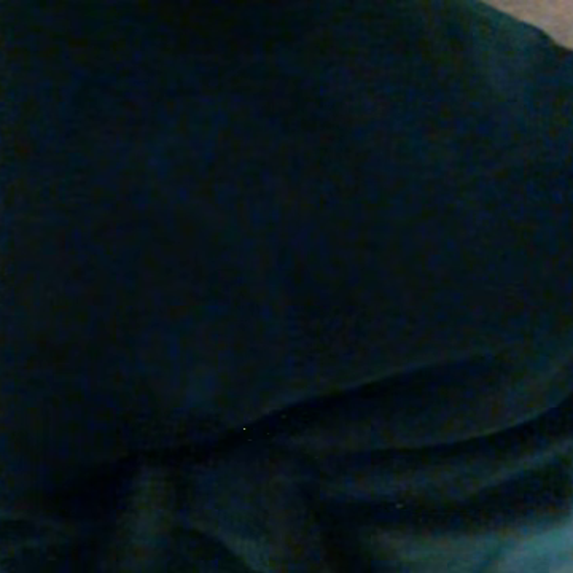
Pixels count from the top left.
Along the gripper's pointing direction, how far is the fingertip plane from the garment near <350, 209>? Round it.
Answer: About 4cm
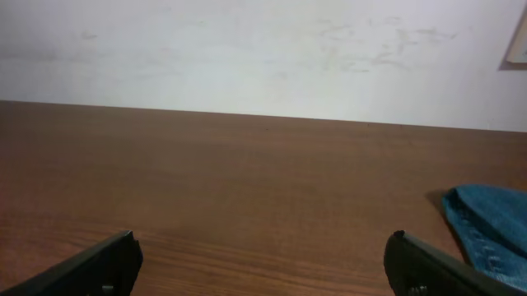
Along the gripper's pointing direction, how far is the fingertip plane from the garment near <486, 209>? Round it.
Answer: About 18cm
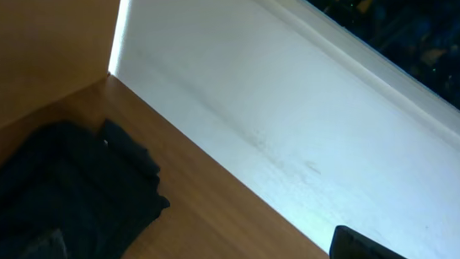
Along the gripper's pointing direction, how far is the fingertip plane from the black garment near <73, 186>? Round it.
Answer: About 30cm
